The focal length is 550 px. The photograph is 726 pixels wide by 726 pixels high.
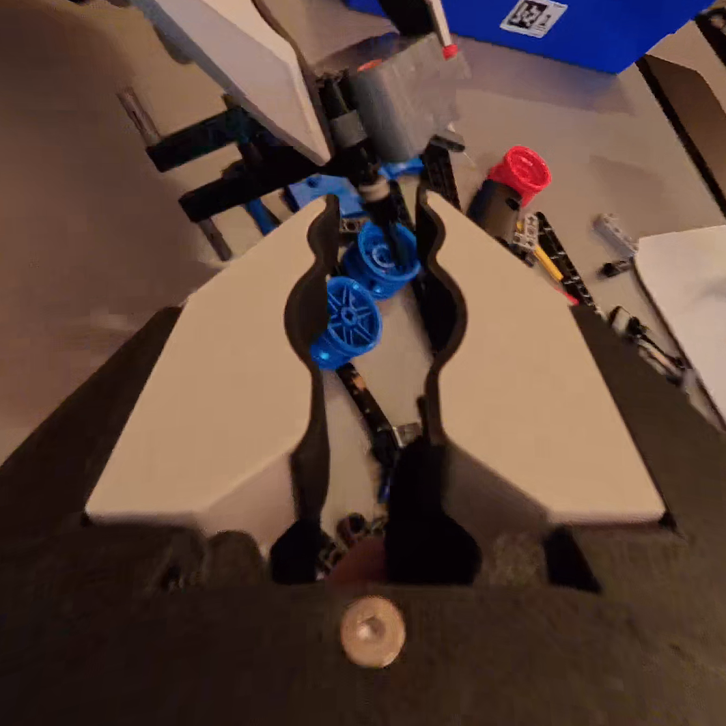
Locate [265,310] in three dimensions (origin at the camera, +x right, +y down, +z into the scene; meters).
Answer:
(-0.016, -0.010, 0.093)

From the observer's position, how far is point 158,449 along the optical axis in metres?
0.07

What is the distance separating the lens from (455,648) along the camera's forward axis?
5.4cm

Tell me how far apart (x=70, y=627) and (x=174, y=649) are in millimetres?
13

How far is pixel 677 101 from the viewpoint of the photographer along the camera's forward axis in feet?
1.50

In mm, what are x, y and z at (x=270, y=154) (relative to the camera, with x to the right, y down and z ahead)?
(-26, -59, 146)

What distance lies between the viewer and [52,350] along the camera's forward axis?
18.2 centimetres

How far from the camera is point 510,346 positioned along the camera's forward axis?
87mm

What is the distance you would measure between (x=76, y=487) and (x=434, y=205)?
0.09 metres

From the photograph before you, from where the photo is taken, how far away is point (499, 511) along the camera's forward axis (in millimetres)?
72

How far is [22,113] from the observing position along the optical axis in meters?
0.20

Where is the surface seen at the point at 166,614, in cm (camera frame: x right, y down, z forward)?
(-1.8, 2.2, 5.7)

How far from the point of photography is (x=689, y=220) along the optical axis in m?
0.38

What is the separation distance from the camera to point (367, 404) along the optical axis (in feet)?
0.71
